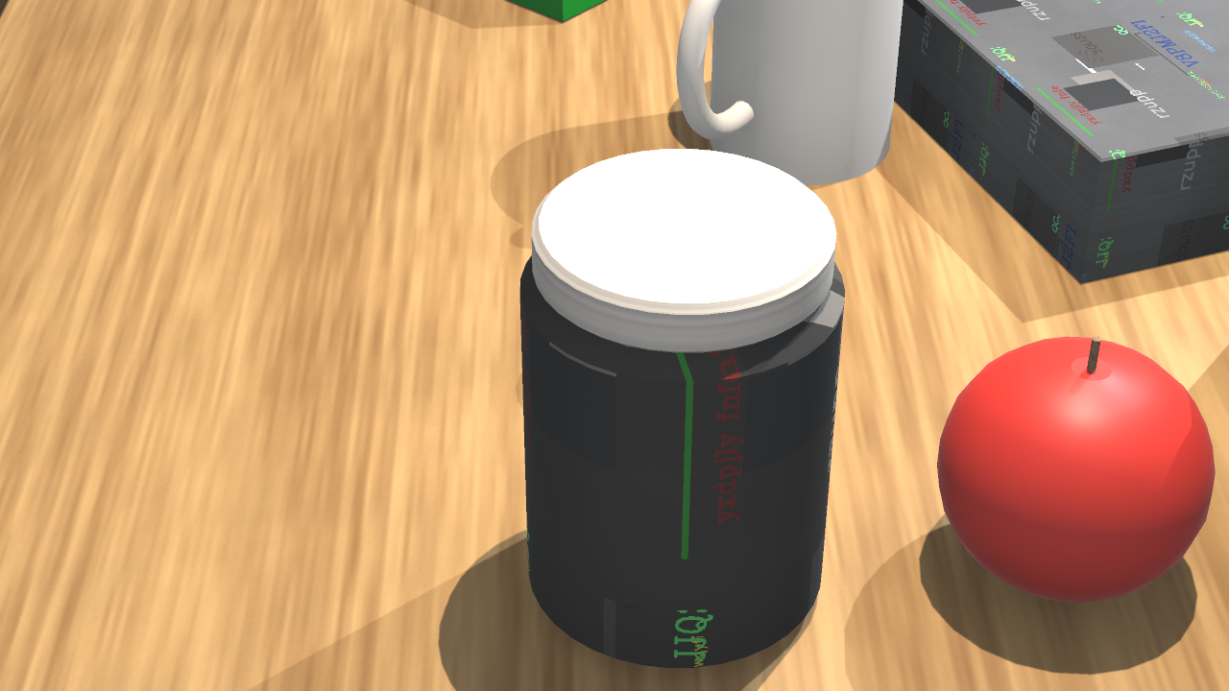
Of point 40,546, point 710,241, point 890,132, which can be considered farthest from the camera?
point 890,132

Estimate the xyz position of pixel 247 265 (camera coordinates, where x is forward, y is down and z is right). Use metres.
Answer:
(0.735, -0.029, -0.134)

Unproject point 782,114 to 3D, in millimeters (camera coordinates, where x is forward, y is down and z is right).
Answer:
(766, -88, 64)

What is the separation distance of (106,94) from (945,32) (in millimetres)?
345

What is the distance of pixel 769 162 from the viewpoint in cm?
78.0

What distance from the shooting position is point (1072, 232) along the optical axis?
2.375 feet

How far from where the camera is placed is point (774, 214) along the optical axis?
0.529 m

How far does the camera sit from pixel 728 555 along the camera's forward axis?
1.766 feet

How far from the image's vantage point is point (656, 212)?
530 mm

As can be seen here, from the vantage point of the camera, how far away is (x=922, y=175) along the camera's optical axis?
31.05 inches

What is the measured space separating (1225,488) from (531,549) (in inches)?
8.79

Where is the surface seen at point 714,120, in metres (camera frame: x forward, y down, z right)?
(0.755, -0.084, 0.038)

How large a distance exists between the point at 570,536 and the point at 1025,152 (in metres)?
0.283

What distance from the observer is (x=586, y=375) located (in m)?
0.512

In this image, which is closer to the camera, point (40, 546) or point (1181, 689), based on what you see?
point (1181, 689)

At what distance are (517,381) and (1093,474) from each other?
211 millimetres

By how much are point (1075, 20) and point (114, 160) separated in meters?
0.380

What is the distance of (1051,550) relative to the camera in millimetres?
554

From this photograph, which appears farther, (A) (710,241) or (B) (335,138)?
(B) (335,138)

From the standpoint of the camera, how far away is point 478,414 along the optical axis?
664 millimetres

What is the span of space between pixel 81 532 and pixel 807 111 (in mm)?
314

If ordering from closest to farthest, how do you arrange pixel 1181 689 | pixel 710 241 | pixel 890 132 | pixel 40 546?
1. pixel 710 241
2. pixel 1181 689
3. pixel 40 546
4. pixel 890 132
